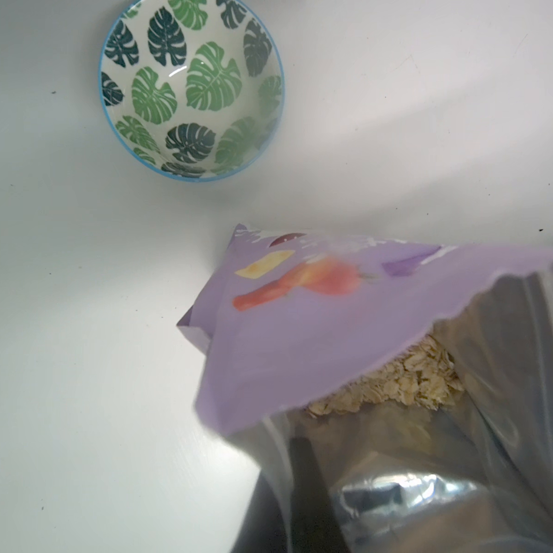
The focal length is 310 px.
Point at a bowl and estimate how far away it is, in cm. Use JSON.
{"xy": [191, 66], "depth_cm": 24.7}
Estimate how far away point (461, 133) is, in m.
0.285
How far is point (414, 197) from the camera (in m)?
0.283
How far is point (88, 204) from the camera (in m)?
0.255
